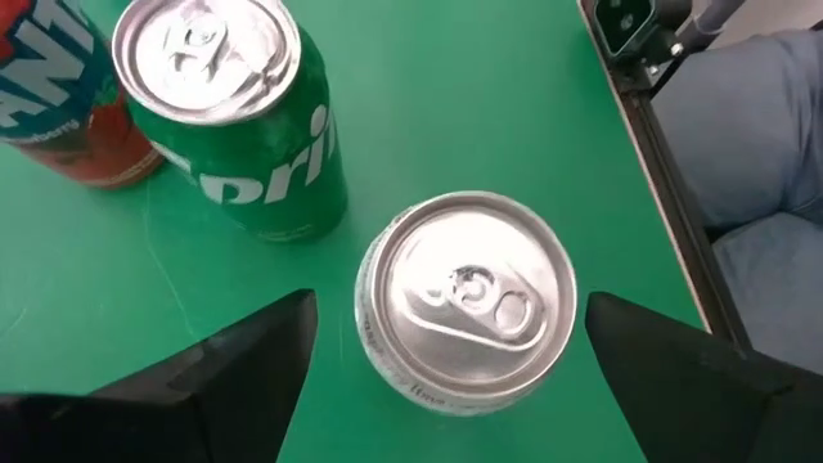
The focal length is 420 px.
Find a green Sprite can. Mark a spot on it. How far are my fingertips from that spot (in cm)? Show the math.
Where the fingertips would meet: pixel (454, 308), depth: about 11.0 cm
Green Sprite can: pixel (232, 116), depth: about 11.7 cm
Forward = object depth - fingertip depth = 11.7 - 11.0 = 0.7 cm
Right of the fingertips: about -6.2 cm
Down from the fingertips: about -5.3 cm
Distance = sqrt(forward^2 + right^2 + down^2) = sqrt(0.7^2 + (-6.2)^2 + (-5.3)^2) = 8.2 cm
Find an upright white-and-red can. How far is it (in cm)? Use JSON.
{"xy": [466, 302], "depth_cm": 10.6}
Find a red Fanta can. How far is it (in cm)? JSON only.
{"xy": [52, 77], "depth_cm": 15.8}
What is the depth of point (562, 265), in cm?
11.1
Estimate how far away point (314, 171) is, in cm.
16.1
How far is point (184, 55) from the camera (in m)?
0.120
